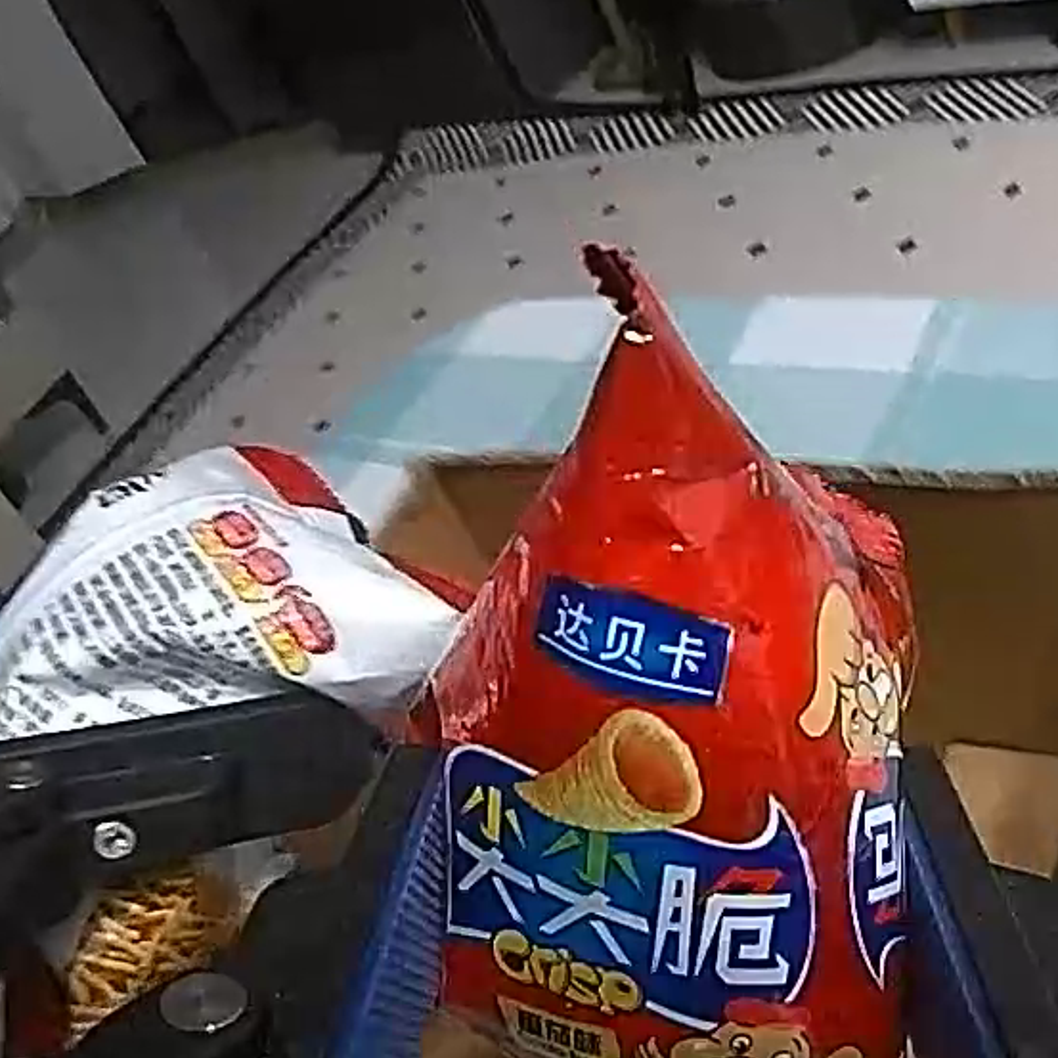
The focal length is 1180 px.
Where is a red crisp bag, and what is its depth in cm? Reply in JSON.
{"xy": [664, 701], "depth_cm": 9.3}
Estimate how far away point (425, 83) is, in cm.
228.8
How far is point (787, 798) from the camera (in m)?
0.09
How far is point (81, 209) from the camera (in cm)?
321.2
